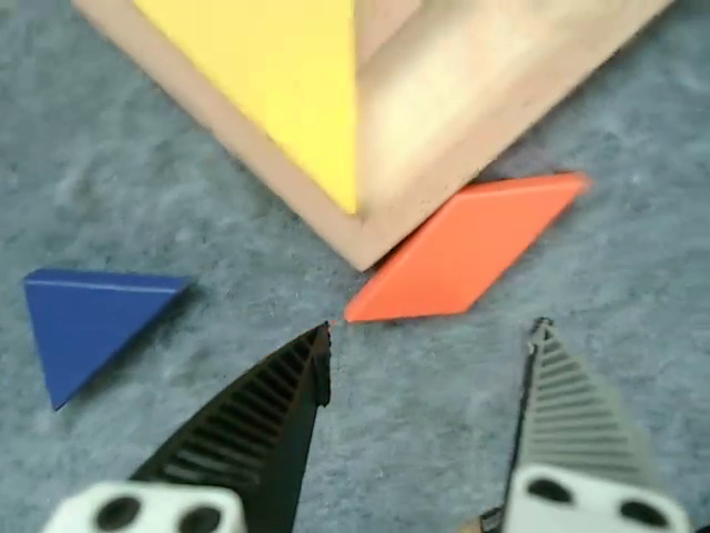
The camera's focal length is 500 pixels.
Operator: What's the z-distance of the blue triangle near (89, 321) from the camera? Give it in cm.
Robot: around 14.7 cm
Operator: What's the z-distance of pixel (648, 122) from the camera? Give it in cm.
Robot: around 12.9 cm
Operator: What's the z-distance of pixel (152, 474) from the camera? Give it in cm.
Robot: around 7.9 cm
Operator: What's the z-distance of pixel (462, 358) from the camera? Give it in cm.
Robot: around 15.6 cm
